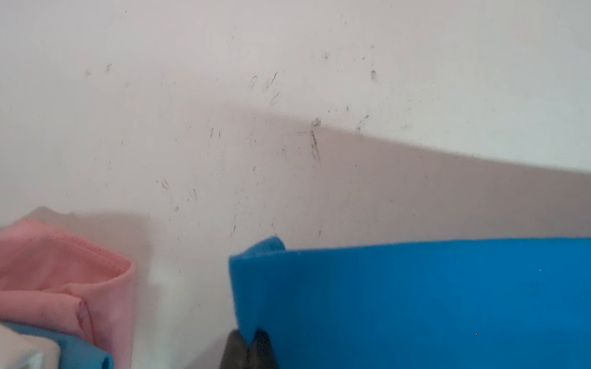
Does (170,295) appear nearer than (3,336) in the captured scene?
No

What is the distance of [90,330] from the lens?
0.515ft

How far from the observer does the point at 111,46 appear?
212 millimetres

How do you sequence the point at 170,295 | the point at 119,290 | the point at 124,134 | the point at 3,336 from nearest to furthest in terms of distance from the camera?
the point at 3,336
the point at 119,290
the point at 170,295
the point at 124,134

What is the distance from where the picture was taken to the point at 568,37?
0.217m

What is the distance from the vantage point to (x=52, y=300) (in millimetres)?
153

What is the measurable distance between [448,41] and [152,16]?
186mm

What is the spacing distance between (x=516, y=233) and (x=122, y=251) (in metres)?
0.198

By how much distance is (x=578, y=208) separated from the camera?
19.4 centimetres

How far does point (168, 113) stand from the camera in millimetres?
201

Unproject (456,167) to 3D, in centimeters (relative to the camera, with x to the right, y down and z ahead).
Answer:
(8.1, -0.9, 19.7)

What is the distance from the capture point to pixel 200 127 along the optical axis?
19.9 cm

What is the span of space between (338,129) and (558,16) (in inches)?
5.63

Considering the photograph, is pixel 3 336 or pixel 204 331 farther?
pixel 204 331

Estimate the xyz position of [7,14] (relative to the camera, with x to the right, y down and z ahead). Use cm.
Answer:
(-20.7, -11.4, 21.8)

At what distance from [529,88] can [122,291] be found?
0.762ft

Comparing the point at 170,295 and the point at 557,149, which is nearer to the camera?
the point at 170,295

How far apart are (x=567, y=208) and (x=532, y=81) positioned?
0.065 m

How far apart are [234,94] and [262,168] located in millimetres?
47

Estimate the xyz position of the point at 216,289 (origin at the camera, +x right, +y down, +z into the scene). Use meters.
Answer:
(-0.041, 0.049, 0.179)

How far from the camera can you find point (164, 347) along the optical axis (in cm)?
17.1

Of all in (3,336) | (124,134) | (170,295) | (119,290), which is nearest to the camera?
(3,336)

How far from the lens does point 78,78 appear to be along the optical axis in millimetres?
206
